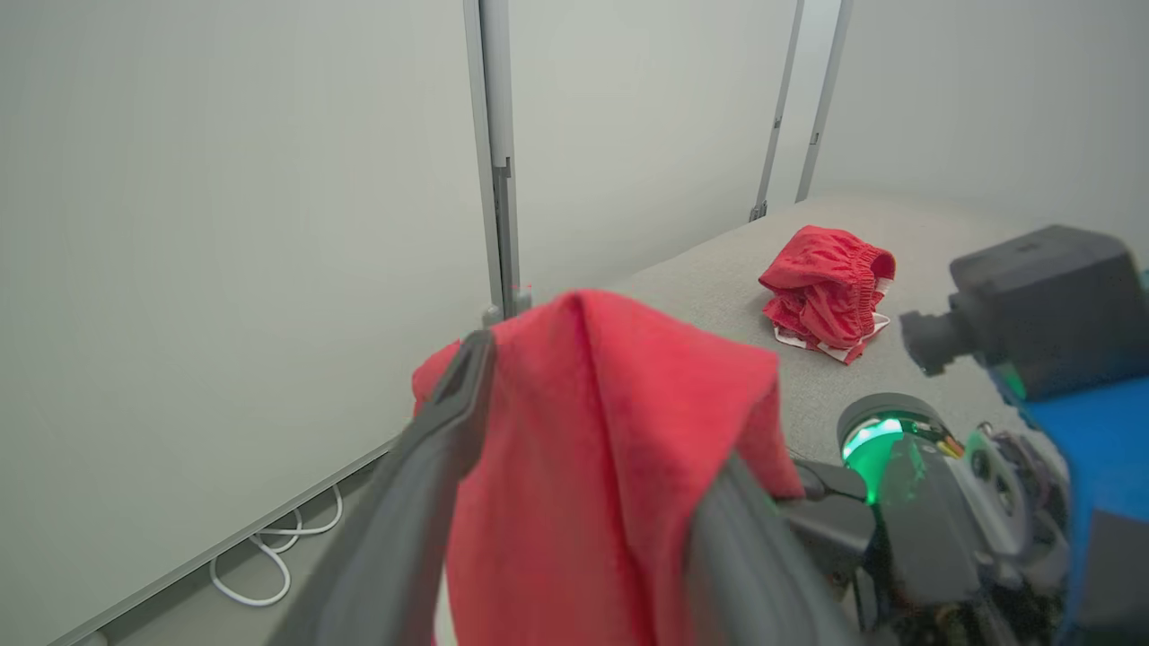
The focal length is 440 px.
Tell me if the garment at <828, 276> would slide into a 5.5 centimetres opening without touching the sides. no
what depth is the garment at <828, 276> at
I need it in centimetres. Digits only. 43.1
